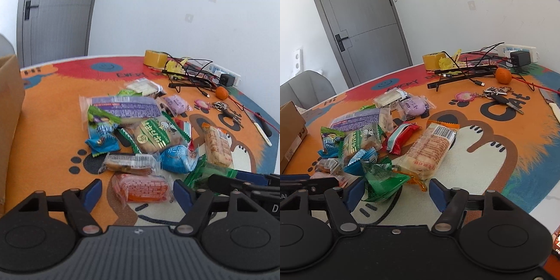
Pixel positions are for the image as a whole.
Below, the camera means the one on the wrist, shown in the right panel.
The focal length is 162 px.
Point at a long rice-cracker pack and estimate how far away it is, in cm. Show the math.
Pixel: (431, 151)
Opposite edges: (414, 143), (443, 159)
Apparent size = √((443 - 414)² + (159 - 143)²) = 33 px
Physical size ≈ 3.9 cm
Depth = focal length × physical size / apparent size = 162 × 3.9 / 33 = 19.1 cm
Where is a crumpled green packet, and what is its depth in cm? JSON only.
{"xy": [385, 183], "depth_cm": 15.0}
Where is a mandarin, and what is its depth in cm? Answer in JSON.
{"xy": [503, 75], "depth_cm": 28.3}
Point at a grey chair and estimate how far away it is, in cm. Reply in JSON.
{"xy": [303, 92], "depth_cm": 90.9}
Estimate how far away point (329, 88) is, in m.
0.939
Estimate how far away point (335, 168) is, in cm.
20.1
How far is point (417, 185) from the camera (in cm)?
17.5
